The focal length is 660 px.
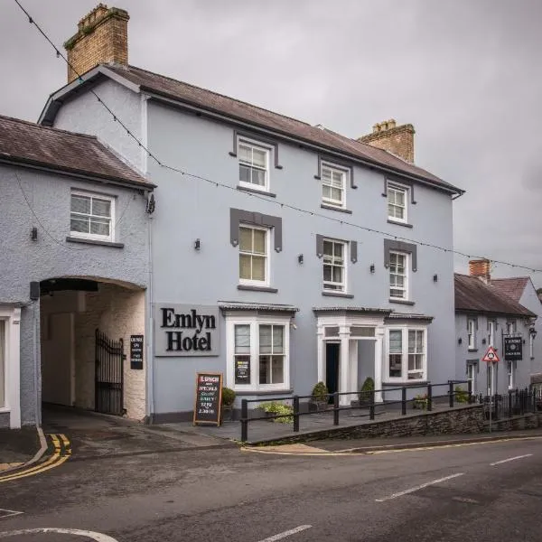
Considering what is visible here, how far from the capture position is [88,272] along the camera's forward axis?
1616 cm

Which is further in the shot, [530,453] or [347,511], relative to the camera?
[530,453]

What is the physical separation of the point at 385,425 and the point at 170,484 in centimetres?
1054

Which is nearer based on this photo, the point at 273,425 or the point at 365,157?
the point at 273,425

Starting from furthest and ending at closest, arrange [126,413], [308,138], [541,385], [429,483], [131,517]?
[541,385]
[308,138]
[126,413]
[429,483]
[131,517]

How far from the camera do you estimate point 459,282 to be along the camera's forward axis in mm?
35719

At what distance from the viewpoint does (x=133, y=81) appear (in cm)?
1775

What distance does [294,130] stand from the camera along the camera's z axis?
22859 mm

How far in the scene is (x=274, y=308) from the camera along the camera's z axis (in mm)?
19734

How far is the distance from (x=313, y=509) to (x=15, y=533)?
3543 mm

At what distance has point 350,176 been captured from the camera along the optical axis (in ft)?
77.3

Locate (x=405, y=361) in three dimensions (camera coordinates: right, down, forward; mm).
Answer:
(4945, 3347, 24328)

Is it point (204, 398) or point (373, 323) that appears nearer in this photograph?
point (204, 398)

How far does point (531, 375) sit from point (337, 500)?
112 feet

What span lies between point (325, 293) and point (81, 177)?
30.7ft

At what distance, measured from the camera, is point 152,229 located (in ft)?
57.6

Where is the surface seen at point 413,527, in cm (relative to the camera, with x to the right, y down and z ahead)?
(164, 296, 761)

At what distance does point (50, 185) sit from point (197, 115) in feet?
16.7

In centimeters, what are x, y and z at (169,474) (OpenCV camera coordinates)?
(-169, 338, 1095)

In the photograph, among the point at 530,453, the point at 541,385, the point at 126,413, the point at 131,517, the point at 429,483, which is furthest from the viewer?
the point at 541,385

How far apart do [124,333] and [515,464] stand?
1047 centimetres

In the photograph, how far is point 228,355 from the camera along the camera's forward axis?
19.0 metres

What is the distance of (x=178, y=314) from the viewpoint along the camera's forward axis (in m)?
17.9
